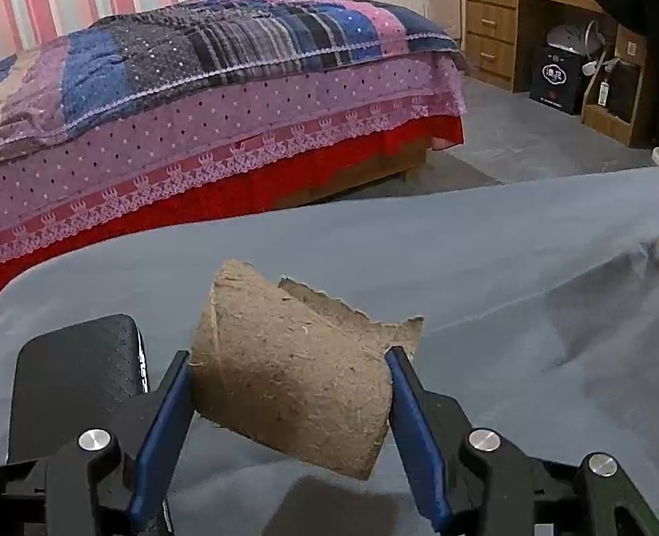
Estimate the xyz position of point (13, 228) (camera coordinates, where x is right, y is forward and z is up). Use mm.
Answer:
(-672, 721, 81)

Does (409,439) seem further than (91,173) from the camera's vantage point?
No

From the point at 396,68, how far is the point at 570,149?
94.7 cm

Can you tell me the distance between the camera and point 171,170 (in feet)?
2.81

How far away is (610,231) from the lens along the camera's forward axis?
0.852 feet

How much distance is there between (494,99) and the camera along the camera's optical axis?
1.89 metres

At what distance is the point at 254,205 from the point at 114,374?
33.83 inches

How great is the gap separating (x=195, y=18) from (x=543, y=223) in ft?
3.73

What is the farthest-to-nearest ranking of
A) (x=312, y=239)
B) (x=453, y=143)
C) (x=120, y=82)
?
(x=453, y=143) > (x=120, y=82) > (x=312, y=239)

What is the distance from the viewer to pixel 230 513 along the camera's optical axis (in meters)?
0.15

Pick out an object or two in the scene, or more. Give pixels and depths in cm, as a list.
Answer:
- black textured rectangular case (82, 402): 17.1 cm
- grey cloth (494, 285): 23.1 cm
- torn cardboard tube (295, 375): 10.9 cm

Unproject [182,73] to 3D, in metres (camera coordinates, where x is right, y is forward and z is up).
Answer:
(-0.299, 0.779, 0.405)

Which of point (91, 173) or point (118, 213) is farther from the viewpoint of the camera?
point (118, 213)

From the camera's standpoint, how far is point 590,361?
19.3 centimetres

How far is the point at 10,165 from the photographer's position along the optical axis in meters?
0.66

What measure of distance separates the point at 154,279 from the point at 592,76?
215.3 cm

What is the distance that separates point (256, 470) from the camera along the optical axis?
0.16 metres

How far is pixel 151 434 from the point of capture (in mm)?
75
